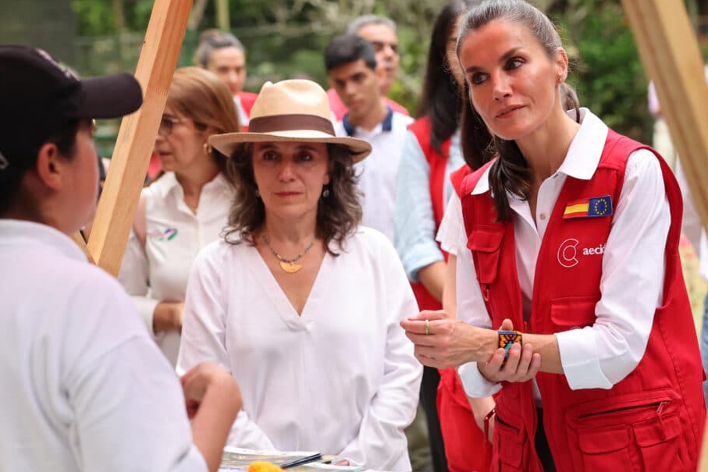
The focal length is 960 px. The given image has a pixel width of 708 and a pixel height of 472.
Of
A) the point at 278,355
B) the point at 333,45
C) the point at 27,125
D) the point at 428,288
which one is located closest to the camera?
the point at 27,125

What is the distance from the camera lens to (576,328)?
216 centimetres

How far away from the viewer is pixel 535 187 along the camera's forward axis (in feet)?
7.53

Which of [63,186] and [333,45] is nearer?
[63,186]

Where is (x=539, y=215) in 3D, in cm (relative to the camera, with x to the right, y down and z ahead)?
(44, -5, 224)

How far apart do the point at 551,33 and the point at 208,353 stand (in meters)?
1.30

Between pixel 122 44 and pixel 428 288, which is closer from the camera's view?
pixel 428 288

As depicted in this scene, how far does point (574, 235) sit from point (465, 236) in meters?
0.36

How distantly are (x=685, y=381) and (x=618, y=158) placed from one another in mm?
525

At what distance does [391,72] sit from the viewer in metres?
5.63

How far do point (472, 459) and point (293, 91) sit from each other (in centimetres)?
125

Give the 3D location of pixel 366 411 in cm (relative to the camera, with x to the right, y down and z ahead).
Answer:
(4, 51, 276)

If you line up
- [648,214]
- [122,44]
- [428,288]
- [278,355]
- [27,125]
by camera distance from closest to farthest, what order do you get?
[27,125] → [648,214] → [278,355] → [428,288] → [122,44]

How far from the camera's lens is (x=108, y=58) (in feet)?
36.8

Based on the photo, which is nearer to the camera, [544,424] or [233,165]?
[544,424]

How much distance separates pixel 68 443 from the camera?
56.0 inches

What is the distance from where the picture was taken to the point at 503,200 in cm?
229

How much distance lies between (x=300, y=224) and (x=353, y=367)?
1.56 feet

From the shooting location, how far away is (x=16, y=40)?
9.10 m

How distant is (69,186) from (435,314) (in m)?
0.94

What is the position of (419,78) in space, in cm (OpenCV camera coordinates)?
(90, -217, 1313)

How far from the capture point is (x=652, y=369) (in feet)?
6.98

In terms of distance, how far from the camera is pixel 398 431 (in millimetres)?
2760
